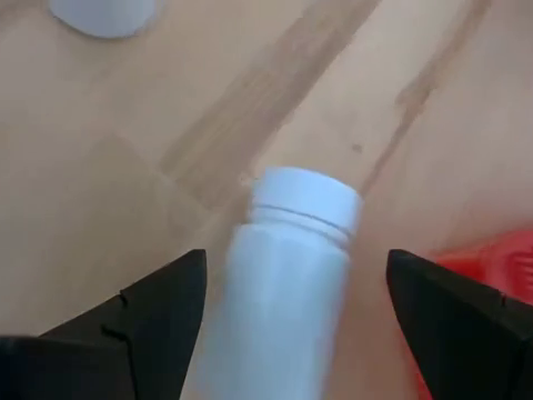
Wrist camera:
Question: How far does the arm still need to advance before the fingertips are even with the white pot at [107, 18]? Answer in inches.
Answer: 2.0

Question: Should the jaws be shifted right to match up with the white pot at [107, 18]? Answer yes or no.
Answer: no

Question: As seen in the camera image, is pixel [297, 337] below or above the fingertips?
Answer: below

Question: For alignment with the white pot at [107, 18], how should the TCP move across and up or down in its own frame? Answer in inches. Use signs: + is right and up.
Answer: -2.6, 2.9

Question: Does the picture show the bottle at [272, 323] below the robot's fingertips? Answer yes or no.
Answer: yes

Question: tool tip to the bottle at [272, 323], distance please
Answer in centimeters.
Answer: 1.9

